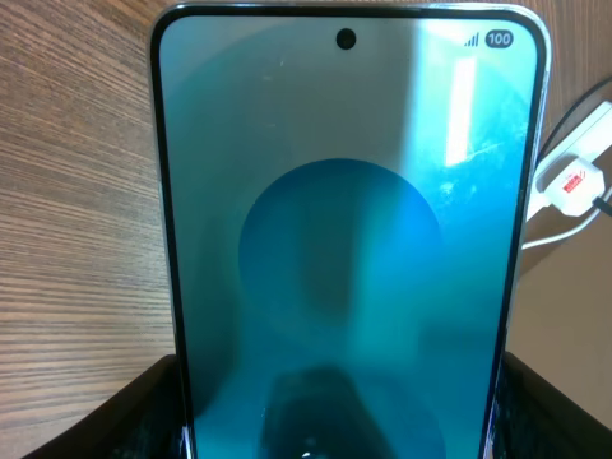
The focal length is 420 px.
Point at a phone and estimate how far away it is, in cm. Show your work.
Pixel: (349, 115)
Edges: (165, 232), (520, 232)
Size in the image = 520 - 165 = 355 px
True size ≈ 6.9 cm
Distance = focal length * true size / size in the image = 420 * 6.9 / 355 = 8.2 cm
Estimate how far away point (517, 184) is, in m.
0.076
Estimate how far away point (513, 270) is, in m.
0.082
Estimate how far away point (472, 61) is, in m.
0.071
